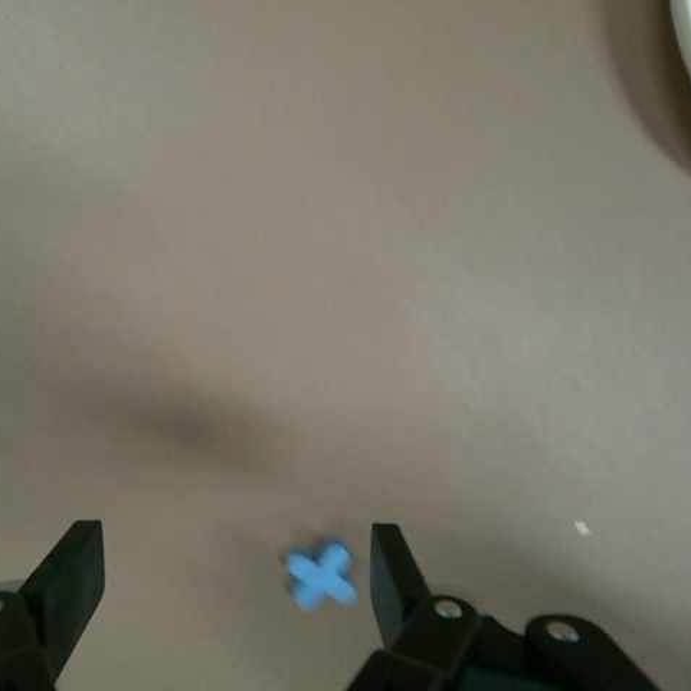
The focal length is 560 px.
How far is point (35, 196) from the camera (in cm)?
20.1
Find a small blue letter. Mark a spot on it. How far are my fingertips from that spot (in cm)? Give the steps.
Where the fingertips would meet: pixel (235, 562), depth ≈ 16.4 cm
Small blue letter: pixel (323, 573), depth ≈ 22.0 cm
Ahead = object depth - fingertip depth = 22.0 - 16.4 = 5.6 cm
Right of the fingertips ≈ 3.1 cm
Down from the fingertips ≈ 2.6 cm
Straight-line distance = √(ahead² + right² + down²) = √(5.6² + 3.1² + 2.6²) = 6.9 cm
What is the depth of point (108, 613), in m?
0.225
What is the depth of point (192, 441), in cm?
21.7
